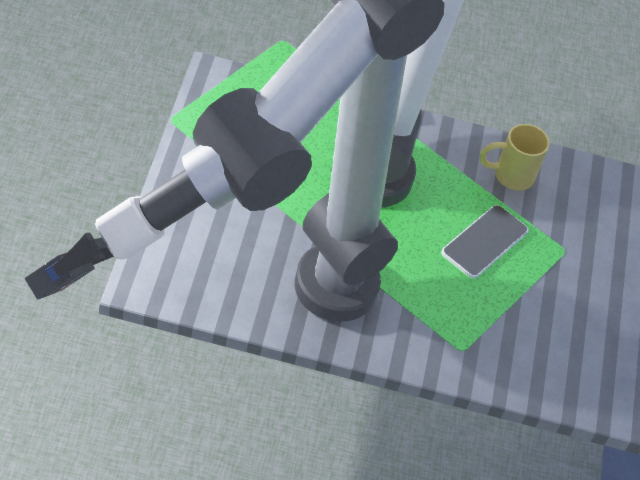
I want to know how far the phone at (x=484, y=241) is from the camera. In m, please. Digits only. 2.23
I want to know how far point (x=328, y=211) is from the camera. In m, please. Digits only. 1.98
I want to know how far the mug at (x=518, y=156) is from the camera. In m, please. Digits only. 2.26
I want to know how far point (x=390, y=252) is from the camera. In m, please. Digits only. 2.04
I want to know how far point (x=178, y=337) is from the camera. In m, please. Digits only. 2.83
I want to know how far point (x=308, y=279) is from the camera. In m, please. Digits only. 2.11
what is distance between the mug at (x=518, y=156) and the phone at (x=484, y=241)
In m, please. Digits only. 0.15
What distance separates point (x=3, y=478) from the camera? In m, please. Digits only. 2.59
